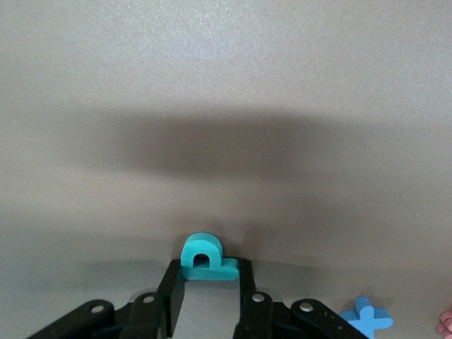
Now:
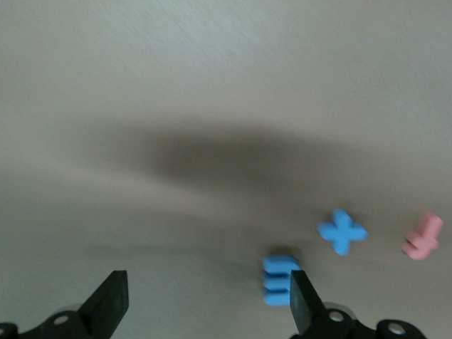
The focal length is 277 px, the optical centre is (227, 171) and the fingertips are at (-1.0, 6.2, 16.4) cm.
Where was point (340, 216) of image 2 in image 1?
[363, 307]
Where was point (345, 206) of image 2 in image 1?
[367, 293]
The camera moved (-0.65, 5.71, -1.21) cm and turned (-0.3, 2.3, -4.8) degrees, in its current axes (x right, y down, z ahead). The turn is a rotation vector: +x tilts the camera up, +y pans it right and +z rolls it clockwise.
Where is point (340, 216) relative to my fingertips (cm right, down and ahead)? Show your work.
Same point in image 1: (363, 307)
Lens distortion: small
With the camera's turn undone = (363, 307) rotated by (0.3, -2.3, 4.8) degrees = (338, 313)
Parallax in y = 313 - 216 = 97 px
Pixels from centre = 313 - 171 = 142 px
Depth = (focal length * move down - pixels from centre * move ahead) / parallax = (277 * 5.71 - 142 * (-1.21)) / 97 = (1581.67 - (-171.82)) / 97 = 1753.49 / 97 = 18.1 cm
Right of the camera = (x - centre x) * depth / focal length = (340 - 227) * 18.1 / 277 = 7.4 cm
Down from the camera = (y - centre y) * depth / focal length = (216 - 171) * 18.1 / 277 = 2.9 cm
Offset = (right, down, depth) - fingertips = (7.4, 2.9, 18.1) - (-1.0, 6.2, 16.4) = (8.4, -3.3, 1.7) cm
Would closing now pinch that exact spot? no
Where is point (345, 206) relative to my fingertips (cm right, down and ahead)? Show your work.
Same point in image 1: (367, 293)
Lens distortion: small
With the camera's turn undone = (367, 293) rotated by (0.3, -2.3, 4.8) degrees = (343, 300)
Parallax in y = 300 - 206 = 94 px
Pixels from centre = 300 - 171 = 129 px
Depth = (focal length * move down - pixels from centre * move ahead) / parallax = (277 * 5.71 - 129 * (-1.21)) / 94 = (1581.67 - (-156.09)) / 94 = 1737.76 / 94 = 18.5 cm
Right of the camera = (x - centre x) * depth / focal length = (345 - 227) * 18.5 / 277 = 7.9 cm
Down from the camera = (y - centre y) * depth / focal length = (206 - 171) * 18.5 / 277 = 2.3 cm
Offset = (right, down, depth) - fingertips = (7.9, 2.3, 18.5) - (-1.0, 6.2, 16.4) = (8.9, -3.9, 2.1) cm
Would closing now pinch that exact spot? no
